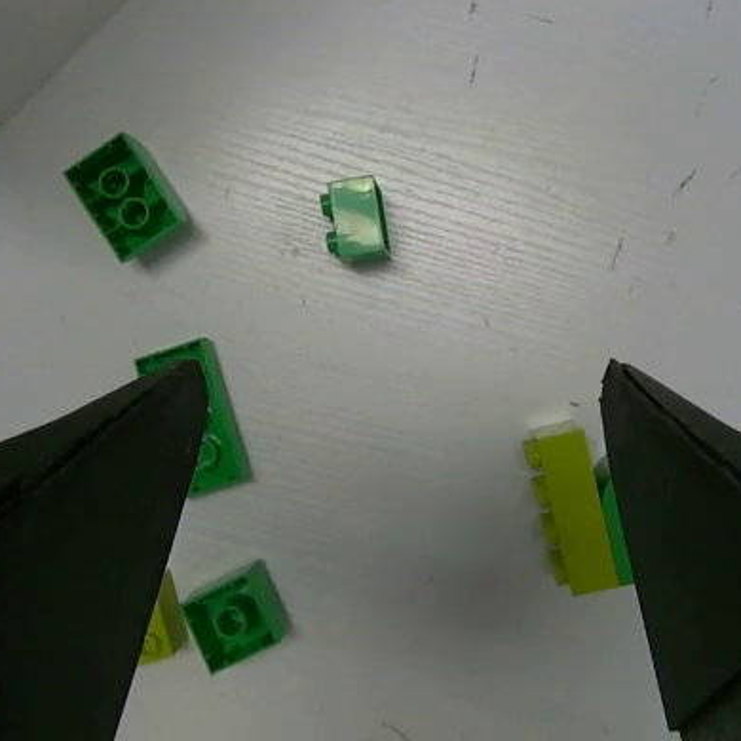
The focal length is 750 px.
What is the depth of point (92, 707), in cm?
10.2
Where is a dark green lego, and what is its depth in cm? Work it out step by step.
Position in the image: (122, 190)
Opposite edges: (96, 151), (157, 242)
Span in pixels = √((157 - 96)² + (242 - 151)²) = 110 px
True span ≈ 4.6 cm
Distance from the camera = focal length · true span / span in pixels = 750 · 4.6 / 110 = 31.4 cm
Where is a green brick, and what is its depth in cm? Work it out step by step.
Position in the image: (236, 618)
Opposite edges: (193, 639), (278, 596)
Span in pixels = √((278 - 193)² + (639 - 596)²) = 95 px
True span ≈ 3.7 cm
Distance from the camera = focal length · true span / span in pixels = 750 · 3.7 / 95 = 29.2 cm
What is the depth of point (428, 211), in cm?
33.3
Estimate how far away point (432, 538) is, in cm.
32.4
